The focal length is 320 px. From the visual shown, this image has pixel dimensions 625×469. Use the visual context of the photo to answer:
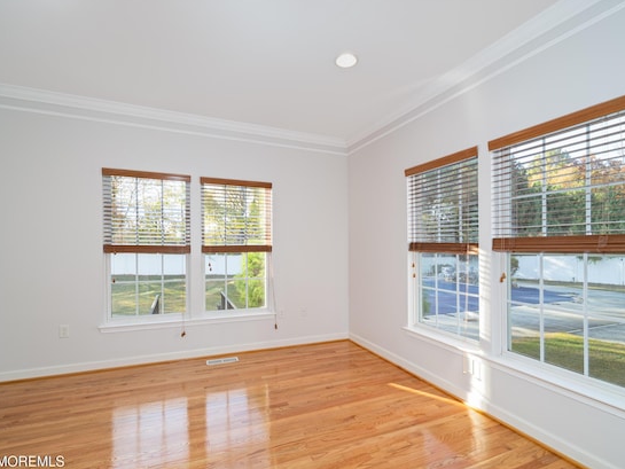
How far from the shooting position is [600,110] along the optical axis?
1.87m

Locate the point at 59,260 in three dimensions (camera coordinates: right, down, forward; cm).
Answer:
(-262, 27, 336)

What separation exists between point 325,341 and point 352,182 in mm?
2263

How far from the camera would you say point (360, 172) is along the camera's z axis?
4.39m

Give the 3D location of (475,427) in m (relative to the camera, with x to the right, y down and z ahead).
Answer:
(1.22, 1.44, 2.38)

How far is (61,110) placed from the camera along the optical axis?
338cm

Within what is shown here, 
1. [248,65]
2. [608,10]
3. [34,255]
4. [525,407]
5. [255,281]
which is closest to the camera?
[608,10]

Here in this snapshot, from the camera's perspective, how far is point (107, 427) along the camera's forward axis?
7.91 feet

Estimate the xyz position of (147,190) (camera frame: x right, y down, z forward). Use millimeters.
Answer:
(-1888, -498, 3723)

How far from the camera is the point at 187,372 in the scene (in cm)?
345

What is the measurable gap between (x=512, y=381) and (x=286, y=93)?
125 inches

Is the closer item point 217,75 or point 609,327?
point 609,327

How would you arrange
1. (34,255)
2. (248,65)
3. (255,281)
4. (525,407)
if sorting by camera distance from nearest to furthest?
(525,407) → (248,65) → (34,255) → (255,281)

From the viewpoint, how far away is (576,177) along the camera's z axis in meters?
2.05

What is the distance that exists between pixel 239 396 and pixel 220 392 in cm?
20

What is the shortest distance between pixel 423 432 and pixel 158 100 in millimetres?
3894

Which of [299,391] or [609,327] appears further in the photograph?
[299,391]

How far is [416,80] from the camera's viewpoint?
2.97 metres

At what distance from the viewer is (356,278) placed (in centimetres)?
448

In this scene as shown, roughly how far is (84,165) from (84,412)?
7.88 feet

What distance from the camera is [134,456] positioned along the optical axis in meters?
2.07

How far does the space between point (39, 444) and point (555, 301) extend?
12.1ft

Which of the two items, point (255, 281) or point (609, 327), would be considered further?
point (255, 281)
